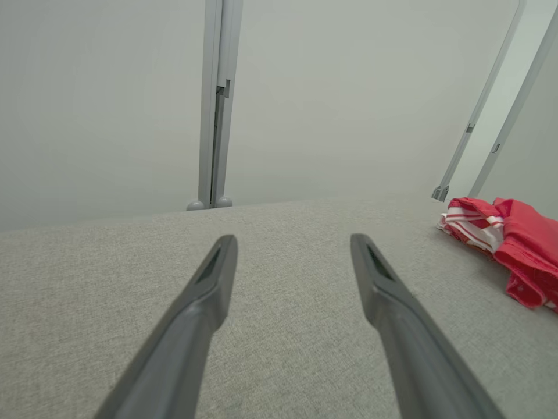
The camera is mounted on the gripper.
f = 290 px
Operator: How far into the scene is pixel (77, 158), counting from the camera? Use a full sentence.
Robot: The depth of pixel (77, 158) is 516 mm.
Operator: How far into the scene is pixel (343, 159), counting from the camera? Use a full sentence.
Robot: The depth of pixel (343, 159) is 852 mm.
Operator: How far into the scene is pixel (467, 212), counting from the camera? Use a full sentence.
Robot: The depth of pixel (467, 212) is 353 mm.
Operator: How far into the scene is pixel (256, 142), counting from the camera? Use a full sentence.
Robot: The depth of pixel (256, 142) is 692 mm.
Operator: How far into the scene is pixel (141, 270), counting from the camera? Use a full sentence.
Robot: The depth of pixel (141, 270) is 244 mm.
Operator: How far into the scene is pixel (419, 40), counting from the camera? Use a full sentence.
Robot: The depth of pixel (419, 40) is 790 mm.
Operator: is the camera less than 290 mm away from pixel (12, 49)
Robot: nope
